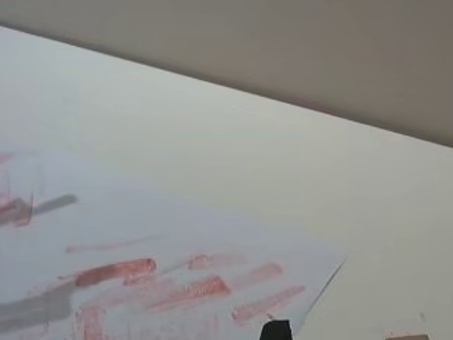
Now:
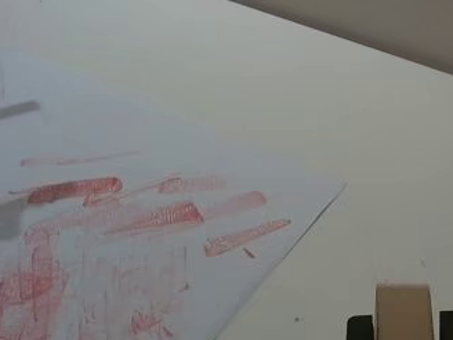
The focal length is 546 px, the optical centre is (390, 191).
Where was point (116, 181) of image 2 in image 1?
[150, 262]
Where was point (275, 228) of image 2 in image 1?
[292, 294]
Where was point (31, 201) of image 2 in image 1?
[78, 284]
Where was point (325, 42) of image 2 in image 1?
[323, 122]
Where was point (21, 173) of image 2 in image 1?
[67, 260]
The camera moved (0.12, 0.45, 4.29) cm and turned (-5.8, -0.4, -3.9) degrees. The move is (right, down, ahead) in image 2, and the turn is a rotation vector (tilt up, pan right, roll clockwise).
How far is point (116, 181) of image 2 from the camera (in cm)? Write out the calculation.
In image 1: (150, 262)
Lens distortion: small
Without the rotation = (150, 262) rotated by (5.8, 0.4, 3.9) degrees = (154, 190)
Disparity in x = 154 - 116 = 38 px
Pixels from centre = 154 - 390 = -236 px
Depth = (focal length * move right - pixels from centre * move ahead) / disparity = (546 * 0.12 - (-236) * 4.29) / 38 = (65.52 - (-1012.44)) / 38 = 1077.96 / 38 = 28.4 cm
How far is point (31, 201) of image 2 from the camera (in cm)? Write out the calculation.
In image 1: (78, 284)
Lens distortion: too large to triangulate
Depth by eye ≈ 26.4 cm
